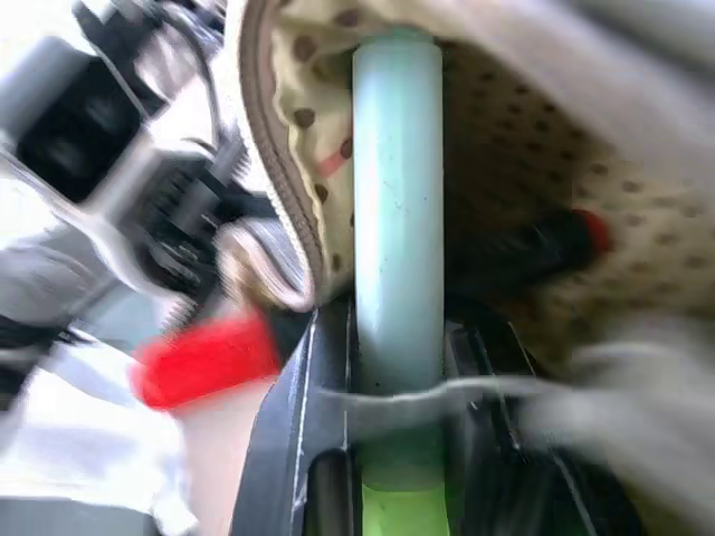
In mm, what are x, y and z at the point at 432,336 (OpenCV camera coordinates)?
(12, 11, 67)

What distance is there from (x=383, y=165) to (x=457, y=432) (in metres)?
0.039

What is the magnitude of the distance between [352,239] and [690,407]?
65 mm

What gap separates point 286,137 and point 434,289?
3.2 centimetres

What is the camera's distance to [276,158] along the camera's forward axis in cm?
6.6

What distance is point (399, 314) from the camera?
6.6cm

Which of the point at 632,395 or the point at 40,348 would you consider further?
the point at 40,348

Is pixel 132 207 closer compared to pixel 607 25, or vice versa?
pixel 607 25

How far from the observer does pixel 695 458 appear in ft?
0.201

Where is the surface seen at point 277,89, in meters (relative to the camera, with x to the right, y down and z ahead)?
(-0.010, -0.025, 0.061)

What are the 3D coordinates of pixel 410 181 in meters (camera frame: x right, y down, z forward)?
(0.009, -0.012, 0.065)

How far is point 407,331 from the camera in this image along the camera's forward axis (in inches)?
2.60

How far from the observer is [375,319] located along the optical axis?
6.7 centimetres

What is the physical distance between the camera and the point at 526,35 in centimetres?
6.2

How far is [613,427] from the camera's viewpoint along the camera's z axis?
6.4 centimetres

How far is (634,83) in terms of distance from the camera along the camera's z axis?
0.199 feet

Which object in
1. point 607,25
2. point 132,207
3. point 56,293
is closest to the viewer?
point 607,25

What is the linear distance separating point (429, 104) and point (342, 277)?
0.032 meters

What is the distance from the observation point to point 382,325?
0.219 ft

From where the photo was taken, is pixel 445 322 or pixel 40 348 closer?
pixel 445 322

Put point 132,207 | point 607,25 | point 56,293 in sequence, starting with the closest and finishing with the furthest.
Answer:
1. point 607,25
2. point 132,207
3. point 56,293

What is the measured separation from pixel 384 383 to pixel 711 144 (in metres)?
0.059
